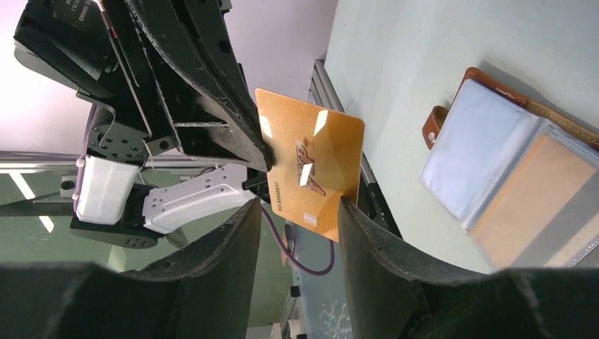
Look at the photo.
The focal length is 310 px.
Judging by depth only, is point column 237, row 302 nearer to the viewer than point column 249, row 41?
Answer: Yes
Farther one, point column 280, row 116 or point column 44, row 143? Tell me briefly.
Answer: Point column 44, row 143, it's more distant.
What's the z-distance of point column 516, row 70 from the camera? [centimeters] Tell me briefly.
Answer: Approximately 19.7 centimeters.
Is point column 572, row 140 nearer to the camera than point column 573, row 272, or the other way round? Tell me briefly.
Answer: Point column 573, row 272 is closest.
Point column 237, row 302 is how far from point column 516, row 70? [centimeters] Tell me briefly.
Answer: 21.8 centimeters
Tell me how far it is between point column 573, row 272 and point column 44, row 143. [centimeters] Tell me briefly.
Answer: 93.0 centimeters or so.
